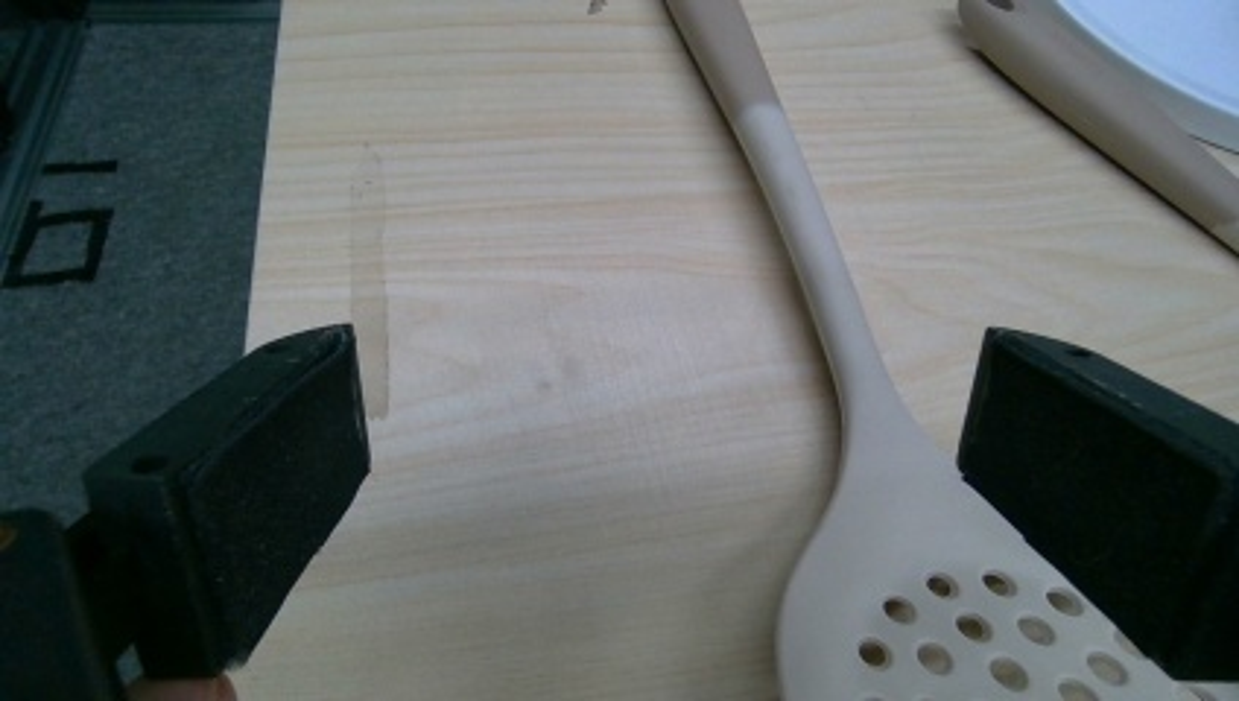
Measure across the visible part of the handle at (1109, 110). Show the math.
Physical span ≈ 2.1 cm
Edges: (1088, 138), (1130, 85)
Apparent span = √((1130 − 1088)² + (138 − 85)²) = 68 px
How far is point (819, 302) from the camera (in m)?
0.171
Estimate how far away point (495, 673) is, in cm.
13.8
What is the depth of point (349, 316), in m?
0.173
